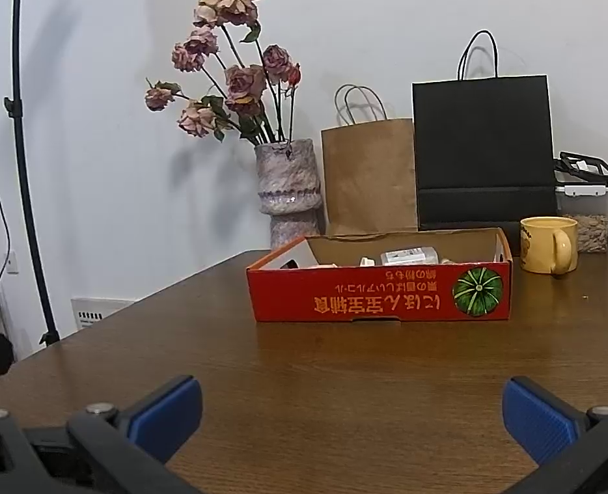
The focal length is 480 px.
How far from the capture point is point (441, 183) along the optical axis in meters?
0.851

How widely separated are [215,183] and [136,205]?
286 mm

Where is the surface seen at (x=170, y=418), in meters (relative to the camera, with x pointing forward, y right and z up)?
(0.105, -0.032, -0.040)

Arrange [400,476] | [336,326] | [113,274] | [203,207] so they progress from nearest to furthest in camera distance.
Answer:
[400,476] → [336,326] → [203,207] → [113,274]

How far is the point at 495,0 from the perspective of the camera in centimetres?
82.8

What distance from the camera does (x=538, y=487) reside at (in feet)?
0.193

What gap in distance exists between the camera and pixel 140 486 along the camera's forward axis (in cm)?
6.3

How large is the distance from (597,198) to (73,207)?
56.52 inches

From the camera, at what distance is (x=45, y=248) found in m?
1.549

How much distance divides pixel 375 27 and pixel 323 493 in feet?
3.012

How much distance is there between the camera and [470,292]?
530mm

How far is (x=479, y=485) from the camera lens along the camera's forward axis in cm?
26.4

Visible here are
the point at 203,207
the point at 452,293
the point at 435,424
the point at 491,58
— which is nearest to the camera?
the point at 435,424

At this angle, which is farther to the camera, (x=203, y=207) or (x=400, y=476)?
(x=203, y=207)

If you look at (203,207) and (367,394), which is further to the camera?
(203,207)

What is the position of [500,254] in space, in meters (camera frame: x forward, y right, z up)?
(0.609, 0.261, -0.008)

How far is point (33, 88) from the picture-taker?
1.430m

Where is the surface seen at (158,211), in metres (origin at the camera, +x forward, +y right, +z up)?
(1.283, -0.398, 0.099)

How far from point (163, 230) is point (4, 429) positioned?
1.264 meters

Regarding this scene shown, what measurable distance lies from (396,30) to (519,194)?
0.428 meters

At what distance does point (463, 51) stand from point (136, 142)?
87.8cm

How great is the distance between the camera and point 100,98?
1.301m

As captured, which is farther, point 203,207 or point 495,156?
point 203,207
